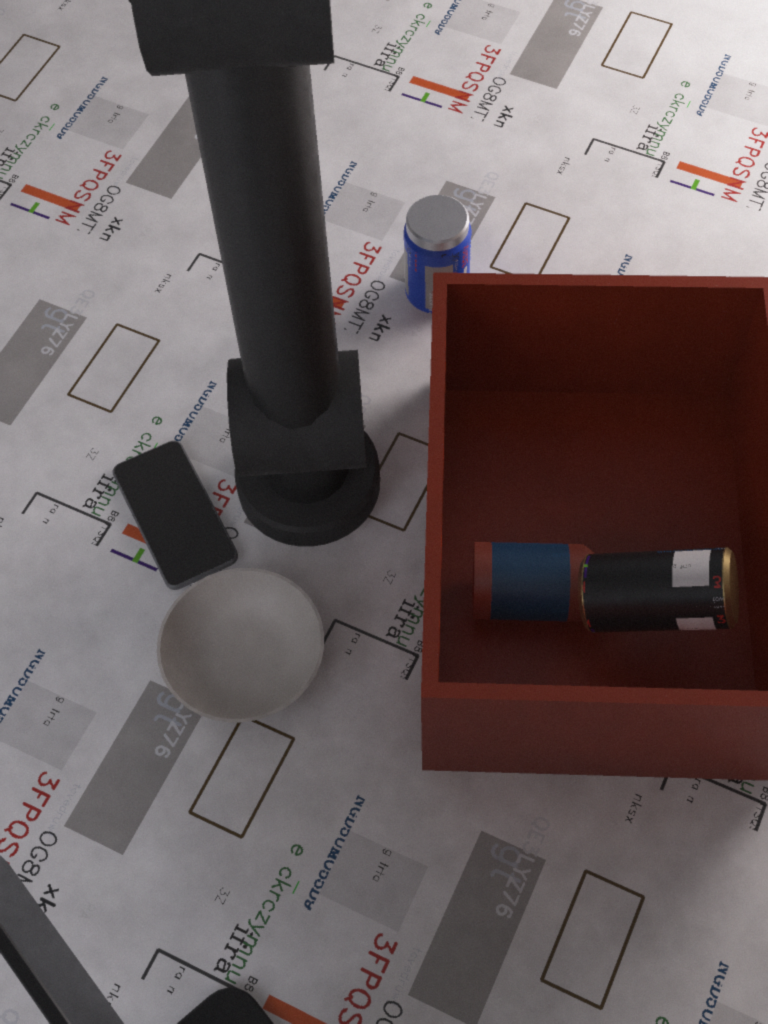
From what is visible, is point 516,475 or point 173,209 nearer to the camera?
point 516,475

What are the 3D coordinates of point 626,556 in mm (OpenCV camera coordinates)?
(199, 37, 1128)

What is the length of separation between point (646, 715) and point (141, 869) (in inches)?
17.13

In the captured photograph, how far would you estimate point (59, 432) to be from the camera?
4.421 ft

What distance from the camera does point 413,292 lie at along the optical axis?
4.536ft

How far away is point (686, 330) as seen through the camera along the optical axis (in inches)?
49.36

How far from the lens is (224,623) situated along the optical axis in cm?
123.8

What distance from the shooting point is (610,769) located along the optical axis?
1148mm

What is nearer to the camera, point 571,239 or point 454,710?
point 454,710

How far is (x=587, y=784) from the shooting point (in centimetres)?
116.0

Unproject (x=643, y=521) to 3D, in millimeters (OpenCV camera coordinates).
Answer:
(241, 9, 1277)

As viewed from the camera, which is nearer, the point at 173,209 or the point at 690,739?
the point at 690,739

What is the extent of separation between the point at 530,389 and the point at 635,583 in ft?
0.999

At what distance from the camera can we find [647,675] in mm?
1203

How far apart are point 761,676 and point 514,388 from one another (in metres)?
0.370

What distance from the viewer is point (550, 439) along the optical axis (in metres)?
1.323

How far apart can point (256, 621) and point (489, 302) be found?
355 millimetres
